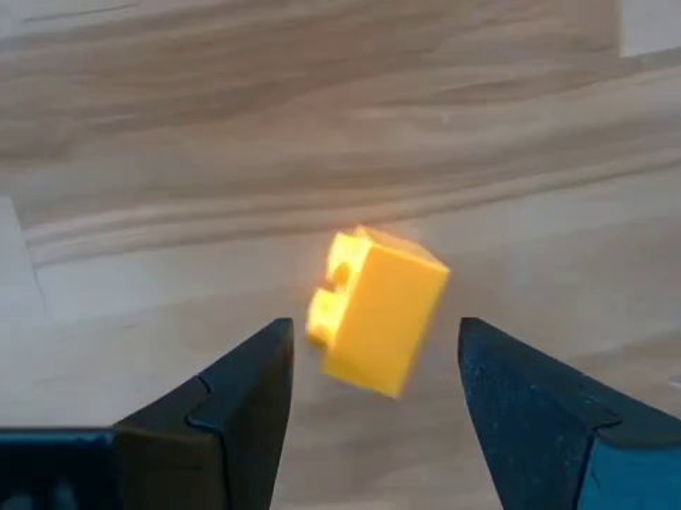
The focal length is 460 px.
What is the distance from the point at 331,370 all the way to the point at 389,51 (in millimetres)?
83

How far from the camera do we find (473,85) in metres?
0.12

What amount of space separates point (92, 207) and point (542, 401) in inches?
4.74

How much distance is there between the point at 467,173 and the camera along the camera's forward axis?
5.01 inches

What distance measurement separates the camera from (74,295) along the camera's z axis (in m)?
0.13

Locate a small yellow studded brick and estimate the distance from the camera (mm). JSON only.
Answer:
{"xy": [380, 326], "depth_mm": 102}

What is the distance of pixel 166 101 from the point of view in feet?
0.40

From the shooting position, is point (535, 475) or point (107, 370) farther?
point (107, 370)

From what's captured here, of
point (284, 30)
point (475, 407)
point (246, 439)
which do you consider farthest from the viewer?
point (284, 30)

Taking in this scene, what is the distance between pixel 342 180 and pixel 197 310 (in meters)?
0.06

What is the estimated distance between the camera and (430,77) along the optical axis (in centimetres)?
12.2

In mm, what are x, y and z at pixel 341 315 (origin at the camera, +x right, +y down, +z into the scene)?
(0, 13, 102)

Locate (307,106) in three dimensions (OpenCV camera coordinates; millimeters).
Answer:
(-9, -40, 123)

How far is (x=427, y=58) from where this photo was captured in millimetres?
121

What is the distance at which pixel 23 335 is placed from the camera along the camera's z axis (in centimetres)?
13.4

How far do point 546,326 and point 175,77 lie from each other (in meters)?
0.13

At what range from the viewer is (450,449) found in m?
0.14

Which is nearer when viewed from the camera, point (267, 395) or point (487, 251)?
point (267, 395)
